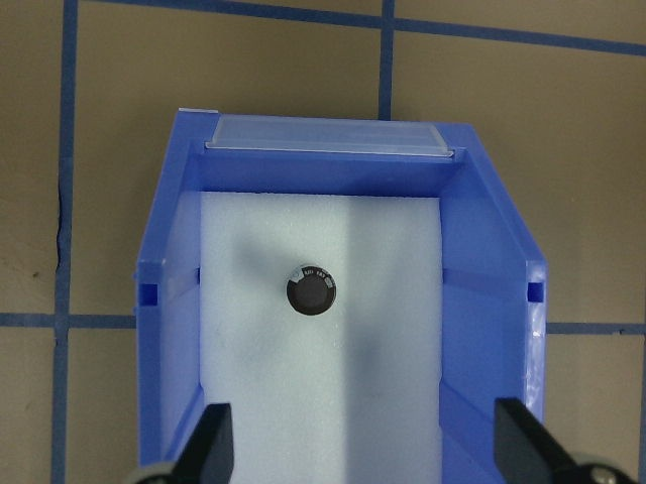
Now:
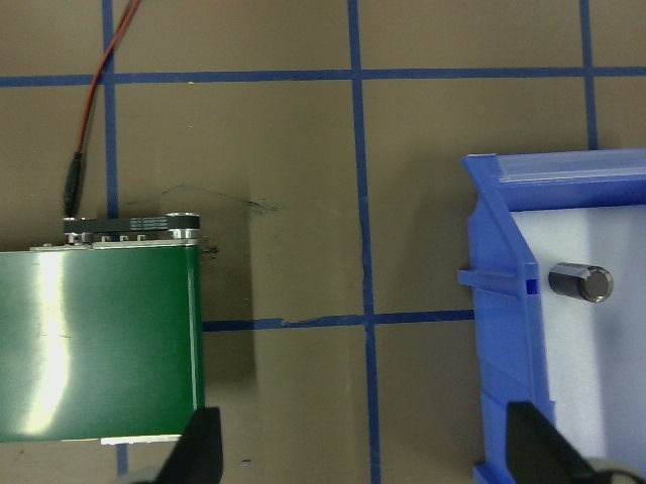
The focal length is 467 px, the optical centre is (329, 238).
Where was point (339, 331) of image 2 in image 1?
[18, 333]
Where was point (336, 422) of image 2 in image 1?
[6, 452]
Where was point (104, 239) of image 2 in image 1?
out of view
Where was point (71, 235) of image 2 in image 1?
out of view
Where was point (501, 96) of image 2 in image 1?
[267, 42]
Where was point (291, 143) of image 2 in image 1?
out of view
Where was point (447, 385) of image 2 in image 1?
hidden
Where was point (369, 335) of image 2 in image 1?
[60, 342]
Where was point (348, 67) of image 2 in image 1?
out of view
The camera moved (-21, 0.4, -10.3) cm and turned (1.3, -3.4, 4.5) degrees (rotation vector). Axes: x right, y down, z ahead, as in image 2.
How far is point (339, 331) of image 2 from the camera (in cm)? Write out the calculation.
Match in image 1: (18, 333)
Lens distortion: small
Without the rotation = (18, 333) rotated by (-1.3, 3.4, -4.5) degrees = (63, 363)
Disparity in x = 63 − 339 = -276 px
Pixels from centre = 63 − 329 = -266 px
Depth = (focal length × move right − pixels from centre × move ahead) ÷ disparity = (467 × (-21) − (-266) × (-10.3)) ÷ (-276) = (-9807 − 2739.8) ÷ (-276) = -12546.8 ÷ (-276) = 45.5 cm
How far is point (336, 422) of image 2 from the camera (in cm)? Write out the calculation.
Match in image 1: (6, 452)
Lens distortion: small
Without the rotation = (6, 452) rotated by (-1.3, 3.4, -4.5) degrees = (60, 480)
Disparity in x = 60 − 336 = -276 px
Pixels from centre = 60 − 329 = -269 px
Depth = (focal length × move right − pixels from centre × move ahead) ÷ disparity = (467 × (-21) − (-269) × (-10.3)) ÷ (-276) = (-9807 − 2770.7) ÷ (-276) = -12577.7 ÷ (-276) = 45.6 cm
